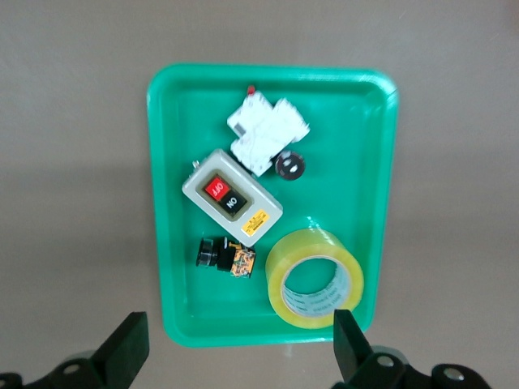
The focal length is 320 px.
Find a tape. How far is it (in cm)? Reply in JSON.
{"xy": [306, 311], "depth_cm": 38.1}
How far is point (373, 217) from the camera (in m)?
0.369
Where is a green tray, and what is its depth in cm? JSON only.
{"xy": [212, 308], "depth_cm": 41.0}
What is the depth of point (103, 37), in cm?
31.6
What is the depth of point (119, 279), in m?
0.386
